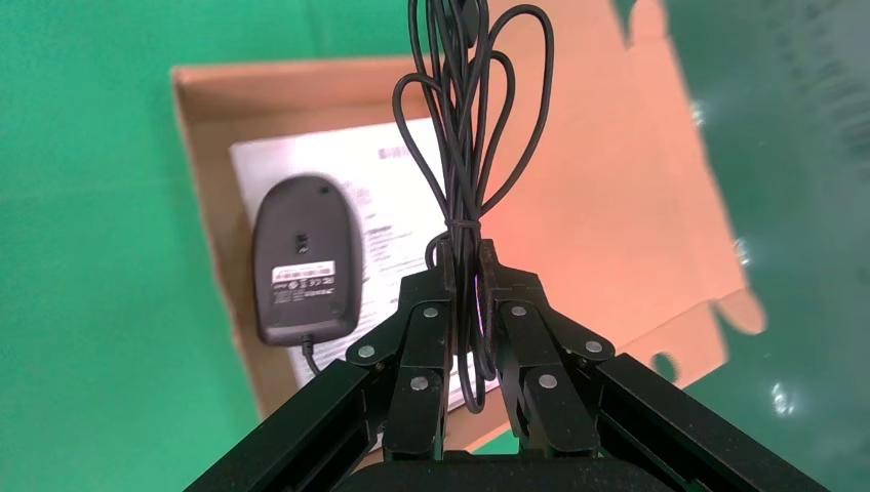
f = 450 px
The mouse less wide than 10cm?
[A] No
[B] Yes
[B]

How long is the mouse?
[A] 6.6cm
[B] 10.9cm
[B]

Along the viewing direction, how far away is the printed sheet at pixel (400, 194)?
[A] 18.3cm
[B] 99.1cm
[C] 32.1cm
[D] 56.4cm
[C]

